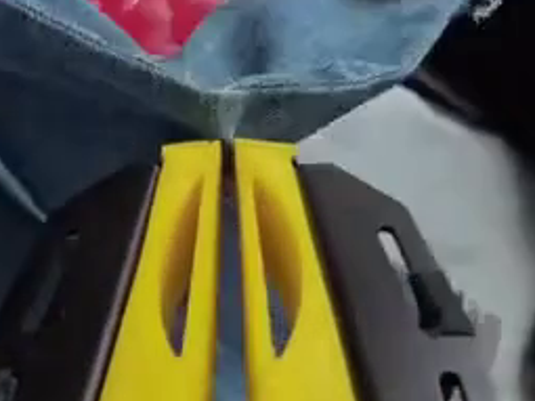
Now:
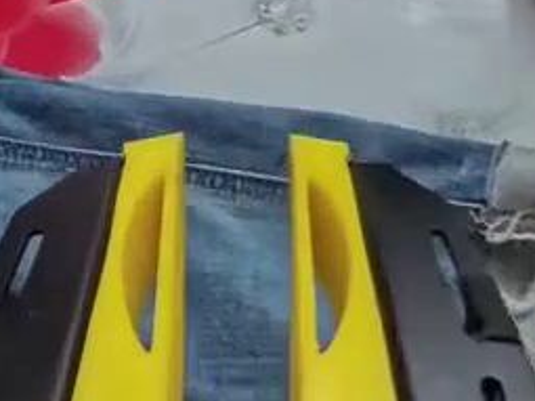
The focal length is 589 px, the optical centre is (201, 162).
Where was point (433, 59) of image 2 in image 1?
[431, 202]
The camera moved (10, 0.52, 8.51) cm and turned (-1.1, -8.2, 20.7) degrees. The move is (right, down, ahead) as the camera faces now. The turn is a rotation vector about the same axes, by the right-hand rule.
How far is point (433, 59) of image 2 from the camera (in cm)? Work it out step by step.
In image 1: (431, 202)
Lens distortion: too large to triangulate
Estimated depth ≈ 30.9 cm
